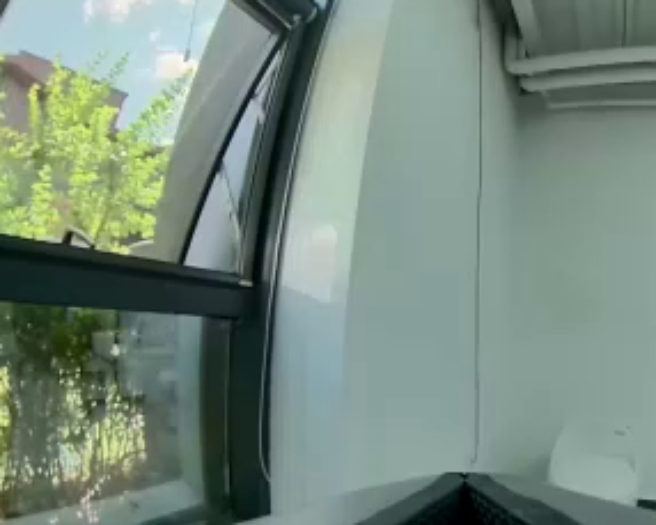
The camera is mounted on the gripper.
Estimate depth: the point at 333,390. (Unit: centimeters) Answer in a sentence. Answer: Relative to the camera, the point at 333,390 sits at a depth of 71.6 centimeters.
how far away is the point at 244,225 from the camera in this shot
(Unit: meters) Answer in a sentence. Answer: The point at 244,225 has a depth from the camera of 0.864 meters.
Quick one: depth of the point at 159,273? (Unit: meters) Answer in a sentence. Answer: In this image, the depth of the point at 159,273 is roughly 0.730 meters.
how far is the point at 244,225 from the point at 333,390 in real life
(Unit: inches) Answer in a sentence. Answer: The segment joining the point at 333,390 and the point at 244,225 has a length of 17.1 inches.
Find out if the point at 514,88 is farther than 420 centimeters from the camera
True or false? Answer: false
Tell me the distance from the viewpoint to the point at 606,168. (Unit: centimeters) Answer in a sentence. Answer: The distance from the camera to the point at 606,168 is 147.2 centimeters.
